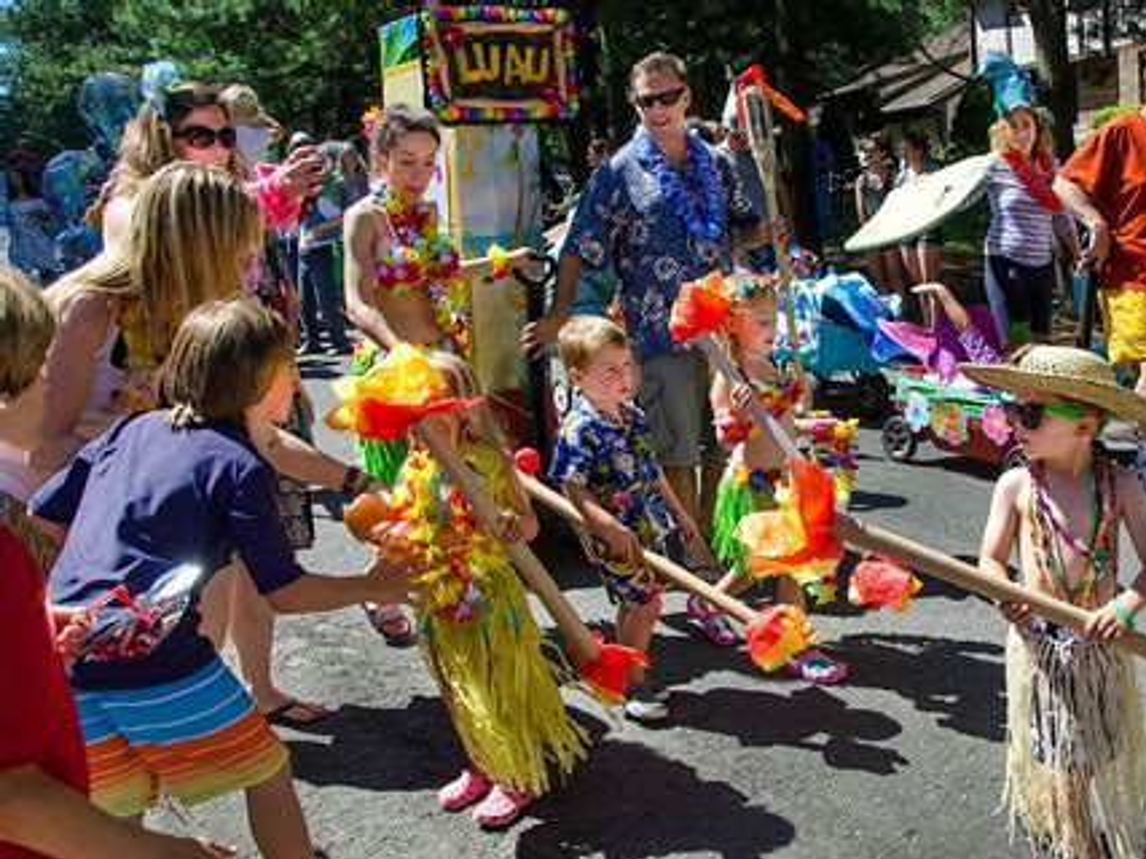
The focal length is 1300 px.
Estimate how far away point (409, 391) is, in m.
3.029
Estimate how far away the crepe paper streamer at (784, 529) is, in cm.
279.3
